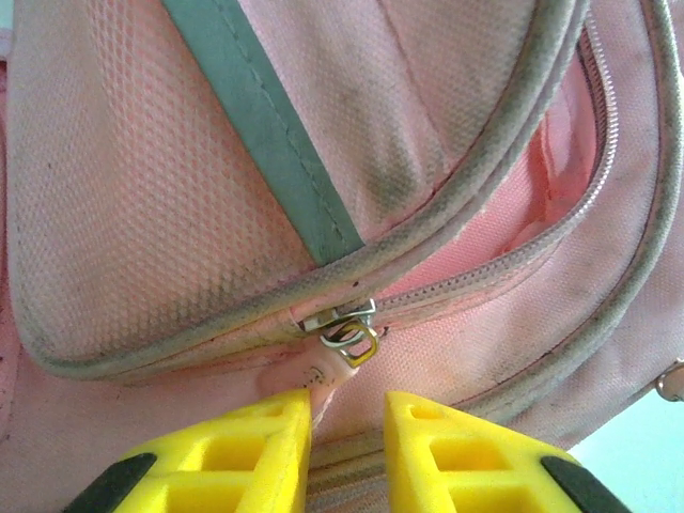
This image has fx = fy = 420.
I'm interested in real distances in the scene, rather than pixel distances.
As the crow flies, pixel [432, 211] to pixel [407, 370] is 1.6 inches.
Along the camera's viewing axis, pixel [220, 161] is 2.9 inches out.
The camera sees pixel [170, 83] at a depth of 2.8 inches.
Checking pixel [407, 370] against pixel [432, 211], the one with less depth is pixel [432, 211].
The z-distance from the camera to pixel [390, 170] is 3.0 inches.
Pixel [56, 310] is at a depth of 3.4 inches.
